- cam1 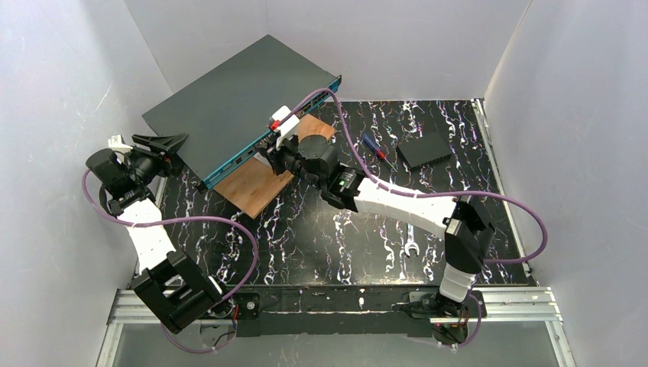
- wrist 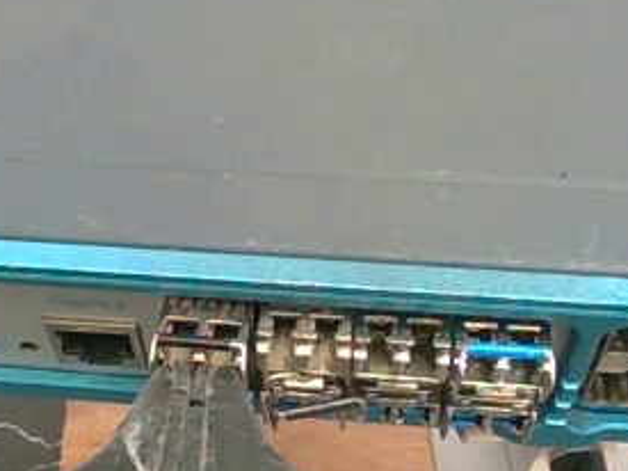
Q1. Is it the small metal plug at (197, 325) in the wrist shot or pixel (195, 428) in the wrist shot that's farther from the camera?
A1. small metal plug at (197, 325) in the wrist shot

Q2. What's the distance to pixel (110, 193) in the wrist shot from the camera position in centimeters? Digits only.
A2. 15.0

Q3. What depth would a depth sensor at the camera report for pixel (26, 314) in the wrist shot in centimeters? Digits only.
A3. 15.6

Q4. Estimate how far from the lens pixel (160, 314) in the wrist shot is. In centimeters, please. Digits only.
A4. 15.1

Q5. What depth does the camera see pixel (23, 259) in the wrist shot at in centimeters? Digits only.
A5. 14.3

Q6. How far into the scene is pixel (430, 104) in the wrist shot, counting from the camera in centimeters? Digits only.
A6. 16.2

